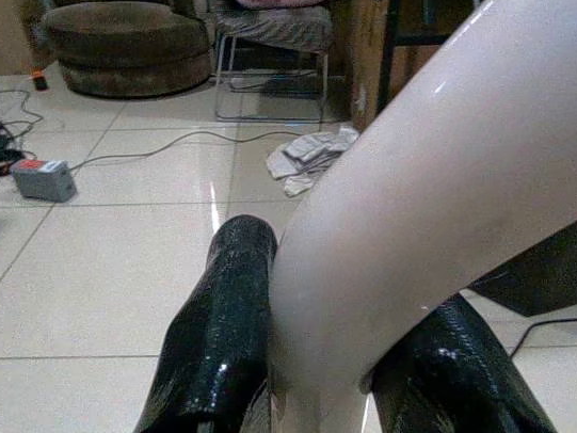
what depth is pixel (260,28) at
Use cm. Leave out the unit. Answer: 143.8
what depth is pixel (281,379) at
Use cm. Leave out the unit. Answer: 7.2
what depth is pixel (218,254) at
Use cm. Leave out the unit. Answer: 7.1
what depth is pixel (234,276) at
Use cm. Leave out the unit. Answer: 6.5
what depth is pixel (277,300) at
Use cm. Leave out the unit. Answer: 6.5
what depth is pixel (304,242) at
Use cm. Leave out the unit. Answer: 6.1
